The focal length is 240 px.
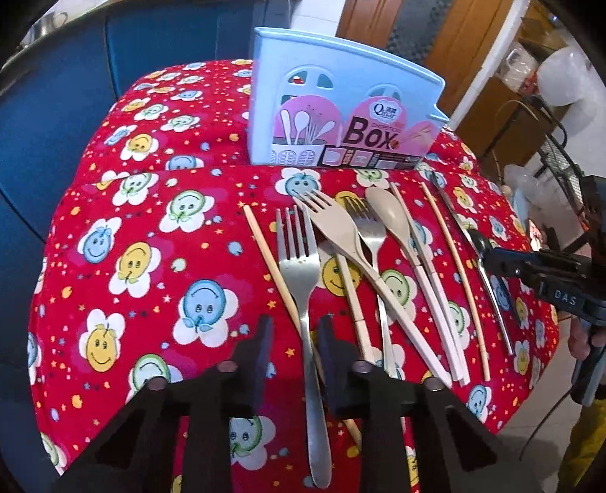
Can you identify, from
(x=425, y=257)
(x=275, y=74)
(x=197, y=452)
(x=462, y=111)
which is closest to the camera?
(x=197, y=452)

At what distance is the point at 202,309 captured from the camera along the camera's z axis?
12.1 centimetres

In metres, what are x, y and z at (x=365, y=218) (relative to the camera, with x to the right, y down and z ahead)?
(0.044, -0.020, 0.163)

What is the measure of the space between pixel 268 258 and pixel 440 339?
128 millimetres

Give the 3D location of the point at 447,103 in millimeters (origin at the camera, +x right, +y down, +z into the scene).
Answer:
(922, -923, 1093)

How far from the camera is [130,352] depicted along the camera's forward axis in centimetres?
9.8

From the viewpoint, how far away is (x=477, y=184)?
10.06 inches

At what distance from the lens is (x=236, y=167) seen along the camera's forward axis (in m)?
0.180

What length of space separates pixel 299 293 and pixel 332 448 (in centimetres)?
9.2

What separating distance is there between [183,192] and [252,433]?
0.539 feet

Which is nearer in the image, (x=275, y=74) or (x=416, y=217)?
(x=275, y=74)

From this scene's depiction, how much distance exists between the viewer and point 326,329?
0.343 ft

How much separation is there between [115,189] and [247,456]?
0.211 meters

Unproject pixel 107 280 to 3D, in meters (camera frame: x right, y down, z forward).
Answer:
(-0.126, 0.020, 0.113)

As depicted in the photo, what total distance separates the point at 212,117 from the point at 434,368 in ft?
0.969

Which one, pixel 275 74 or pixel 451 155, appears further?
pixel 451 155

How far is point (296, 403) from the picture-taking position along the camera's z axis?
0.345 ft

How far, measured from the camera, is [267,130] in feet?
0.535

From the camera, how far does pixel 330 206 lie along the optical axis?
6.18 inches

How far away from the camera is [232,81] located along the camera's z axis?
0.270 metres

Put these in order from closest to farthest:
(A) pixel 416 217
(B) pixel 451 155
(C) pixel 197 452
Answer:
(C) pixel 197 452, (A) pixel 416 217, (B) pixel 451 155

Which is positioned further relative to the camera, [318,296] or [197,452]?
[318,296]

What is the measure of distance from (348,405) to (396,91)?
19.9 cm
